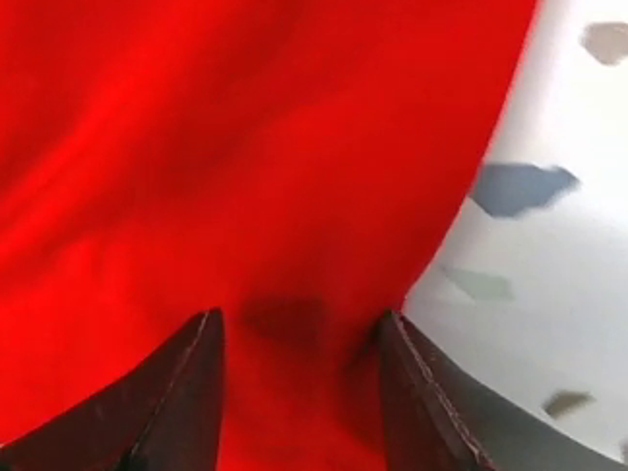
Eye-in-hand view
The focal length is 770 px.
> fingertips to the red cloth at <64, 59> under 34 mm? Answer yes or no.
No.
